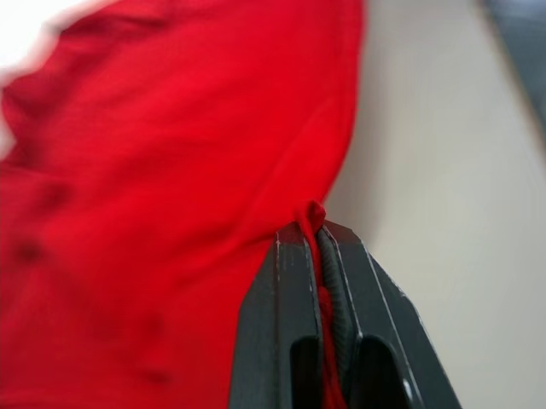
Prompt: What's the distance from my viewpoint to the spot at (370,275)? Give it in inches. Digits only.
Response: 2.6

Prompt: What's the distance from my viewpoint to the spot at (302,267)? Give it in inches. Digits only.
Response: 2.7

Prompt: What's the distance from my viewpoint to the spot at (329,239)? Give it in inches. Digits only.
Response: 3.1

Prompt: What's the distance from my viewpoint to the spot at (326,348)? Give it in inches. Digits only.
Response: 2.5

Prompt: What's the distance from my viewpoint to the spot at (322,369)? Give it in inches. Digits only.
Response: 2.3

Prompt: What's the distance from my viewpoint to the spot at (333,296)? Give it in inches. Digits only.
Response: 2.6

